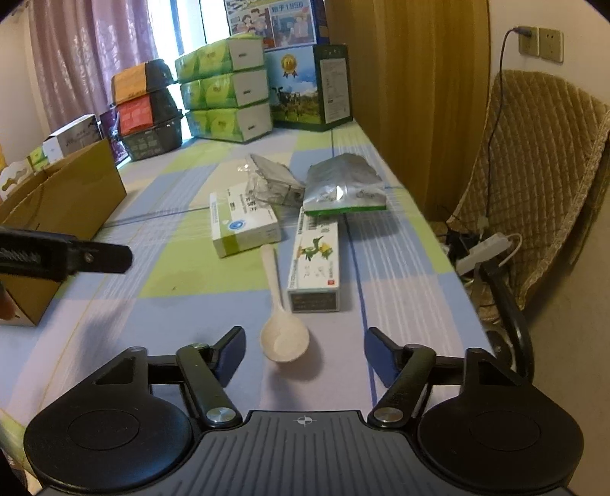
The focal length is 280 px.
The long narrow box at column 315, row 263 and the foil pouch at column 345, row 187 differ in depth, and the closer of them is the long narrow box.
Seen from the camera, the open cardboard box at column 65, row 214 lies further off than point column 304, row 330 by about eleven centimetres.
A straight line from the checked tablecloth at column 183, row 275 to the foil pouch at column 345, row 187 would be nineteen centimetres long.
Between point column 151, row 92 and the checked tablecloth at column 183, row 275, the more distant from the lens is point column 151, row 92.
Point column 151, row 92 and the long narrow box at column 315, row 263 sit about sixty-five centimetres from each other.
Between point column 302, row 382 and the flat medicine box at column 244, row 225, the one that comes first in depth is point column 302, row 382.
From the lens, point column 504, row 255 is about fifty-seven centimetres away.
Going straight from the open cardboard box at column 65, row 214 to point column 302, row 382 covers forty centimetres.
